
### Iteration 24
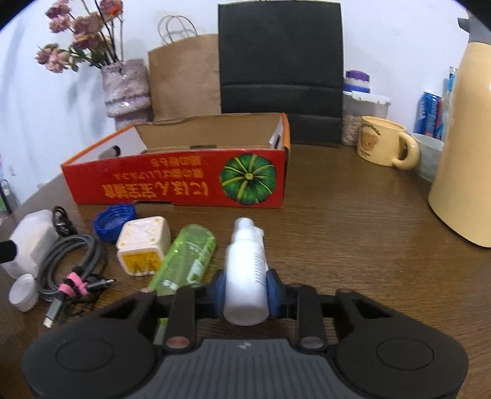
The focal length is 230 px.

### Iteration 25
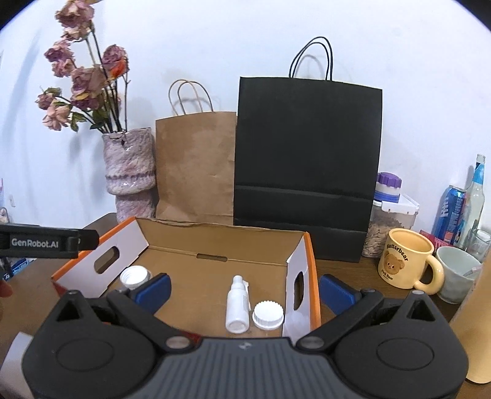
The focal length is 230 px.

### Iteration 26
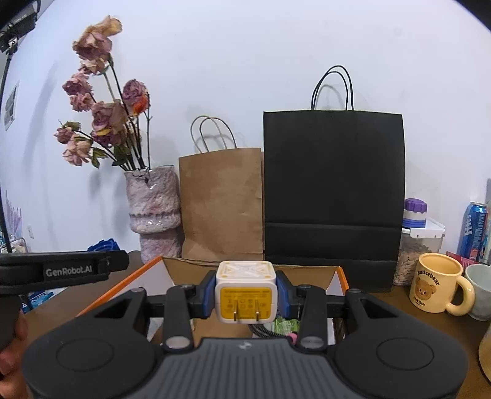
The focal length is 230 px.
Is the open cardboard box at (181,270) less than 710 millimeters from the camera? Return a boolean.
True
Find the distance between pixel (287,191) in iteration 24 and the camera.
290 millimeters
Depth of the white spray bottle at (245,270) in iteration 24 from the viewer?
129 millimeters
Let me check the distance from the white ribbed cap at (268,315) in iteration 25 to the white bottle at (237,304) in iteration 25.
42 millimeters
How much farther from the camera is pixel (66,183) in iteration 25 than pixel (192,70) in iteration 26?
198 millimeters
